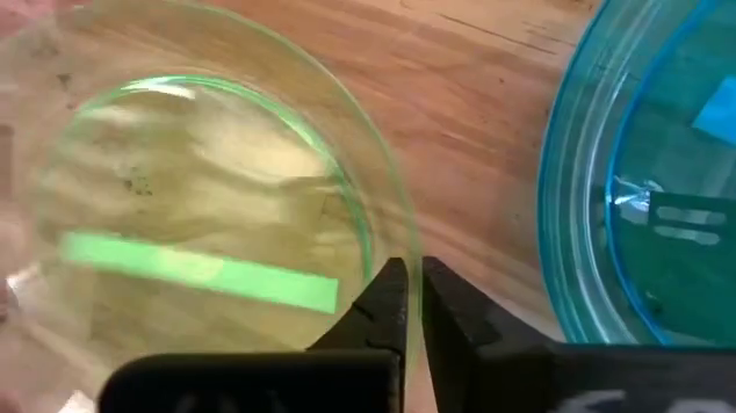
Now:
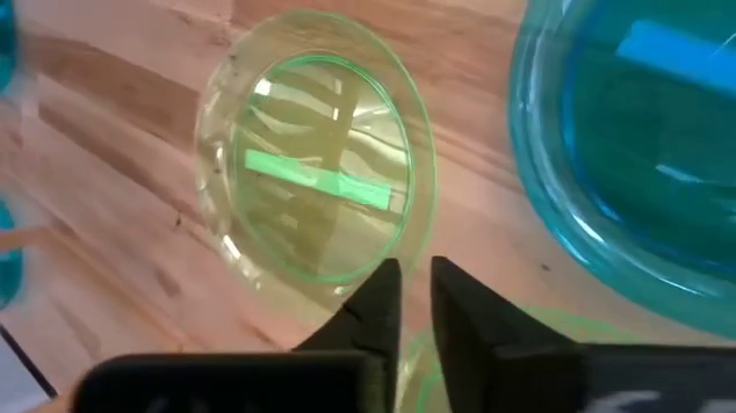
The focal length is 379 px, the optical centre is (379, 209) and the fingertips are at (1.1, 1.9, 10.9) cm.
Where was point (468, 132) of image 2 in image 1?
[458, 223]
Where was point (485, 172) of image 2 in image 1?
[485, 280]
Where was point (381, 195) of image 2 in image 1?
[324, 291]
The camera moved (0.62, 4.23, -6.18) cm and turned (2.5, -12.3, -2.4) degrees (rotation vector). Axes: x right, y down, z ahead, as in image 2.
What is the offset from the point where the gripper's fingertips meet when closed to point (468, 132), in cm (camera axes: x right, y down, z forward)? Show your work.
Match in image 1: (458, 223)
Lens distortion: small
Without the rotation = (458, 223) rotated by (-2.5, 12.3, 2.4) degrees = (548, 247)
Shift in y = 247 - 132 = 115 px
Pixels from centre = 247 - 209 = 38 px
Depth = (focal length × move down - pixels from centre × move ahead) / shift = (379 × 4.23 - 38 × (-6.18)) / 115 = (1603.17 - (-234.84)) / 115 = 1838.01 / 115 = 16.0 cm
Right of the camera = (x - centre x) × depth / focal length = (468 - 379) × 16.0 / 379 = 3.8 cm
Down from the camera = (y - centre y) × depth / focal length = (132 - 209) × 16.0 / 379 = -3.3 cm
From the fingertips = (right, down, depth) - fingertips = (3.8, -3.3, 16.0) - (1.1, 1.9, 10.9) = (2.7, -5.2, 5.1) cm
Would the fingertips close on that exact spot? no
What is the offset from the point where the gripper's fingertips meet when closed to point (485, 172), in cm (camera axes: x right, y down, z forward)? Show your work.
Match in image 1: (485, 280)
Lens distortion: small
Without the rotation = (485, 280) rotated by (-2.5, 12.3, 2.4) degrees = (578, 311)
Shift in y = 311 - 172 = 139 px
Pixels from centre = 311 - 209 = 102 px
Depth = (focal length × move down - pixels from centre × move ahead) / shift = (379 × 4.23 - 102 × (-6.18)) / 139 = (1603.17 - (-630.36)) / 139 = 2233.53 / 139 = 16.1 cm
Right of the camera = (x - centre x) × depth / focal length = (485 - 379) × 16.1 / 379 = 4.5 cm
Down from the camera = (y - centre y) × depth / focal length = (172 - 209) × 16.1 / 379 = -1.6 cm
From the fingertips = (right, down, depth) - fingertips = (4.5, -1.6, 16.1) - (1.1, 1.9, 10.9) = (3.4, -3.5, 5.2) cm
Would the fingertips close on that exact spot? no
